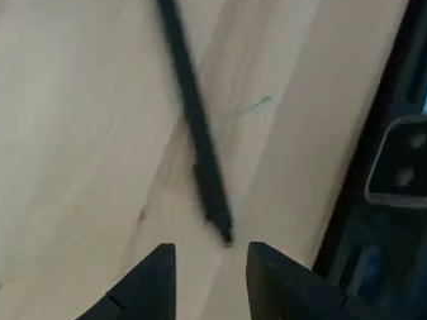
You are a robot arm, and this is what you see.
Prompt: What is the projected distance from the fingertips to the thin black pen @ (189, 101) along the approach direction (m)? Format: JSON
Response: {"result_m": 0.106}

